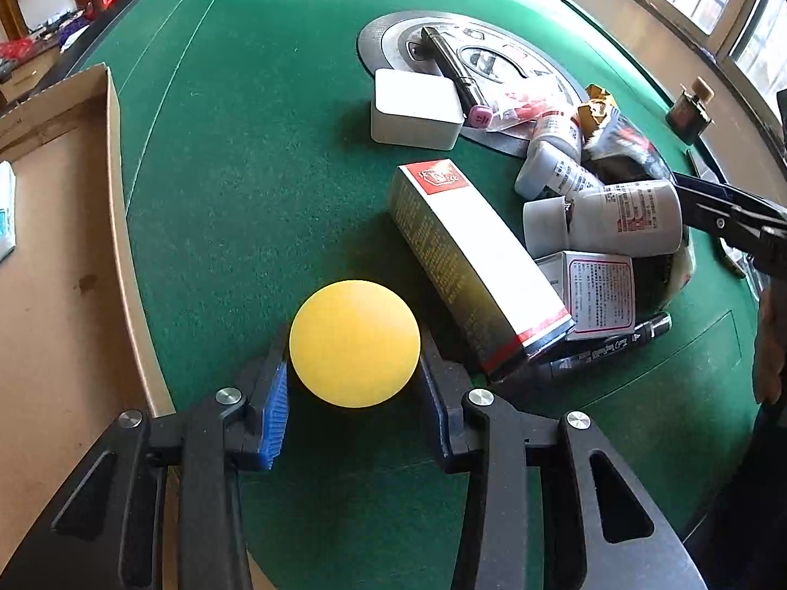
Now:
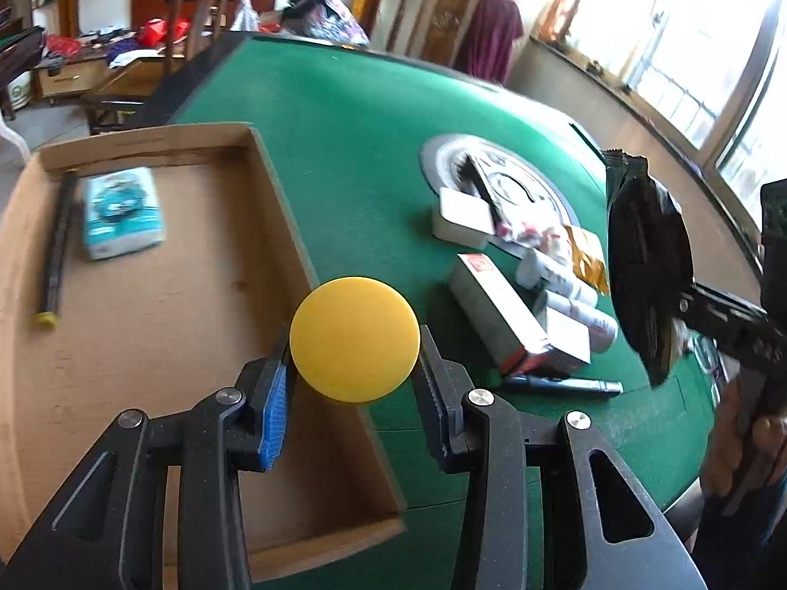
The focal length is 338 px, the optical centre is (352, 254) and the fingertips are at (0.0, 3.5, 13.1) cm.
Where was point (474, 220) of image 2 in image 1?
[431, 107]
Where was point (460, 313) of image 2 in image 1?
[411, 258]
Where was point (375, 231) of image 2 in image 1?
[292, 154]
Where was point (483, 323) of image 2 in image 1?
[446, 277]
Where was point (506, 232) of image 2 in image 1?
[485, 118]
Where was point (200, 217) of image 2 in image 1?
[56, 203]
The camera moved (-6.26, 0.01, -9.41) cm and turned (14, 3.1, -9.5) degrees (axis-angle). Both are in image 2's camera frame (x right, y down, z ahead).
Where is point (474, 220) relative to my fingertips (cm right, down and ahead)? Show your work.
Match in image 1: (431, 107)
Lens distortion: small
With the camera's turn undone = (431, 107) rotated by (-14, -3.1, 9.5) degrees = (422, 210)
Parallax in x = 422 - 474 = -52 px
Pixels from centre = 422 - 352 = 70 px
Depth = (focal length * move right - pixels from centre * move ahead) / parallax = (338 * (-6.26) - 70 * (-9.41)) / (-52) = (-2115.88 - (-658.7)) / (-52) = -1457.18 / (-52) = 28.0 cm
Right of the camera: about 10.7 cm
Down from the camera: about -3.0 cm
From the fingertips = (right, down, depth) - fingertips = (10.7, -3.0, 28.0) - (0.0, 3.5, 13.1) = (10.7, -6.5, 14.9) cm
Would closing now pinch that exact spot? no
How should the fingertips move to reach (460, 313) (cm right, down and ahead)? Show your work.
Match in image 1: (411, 258)
Lens distortion: too large to triangulate
Estimated depth: about 23.5 cm
Right of the camera: about 8.0 cm
Down from the camera: about 4.3 cm
From the fingertips = (right, down, depth) - fingertips = (8.0, 4.3, 23.5) - (0.0, 3.5, 13.1) = (8.0, 0.8, 10.4) cm
Would closing now pinch that exact spot? no
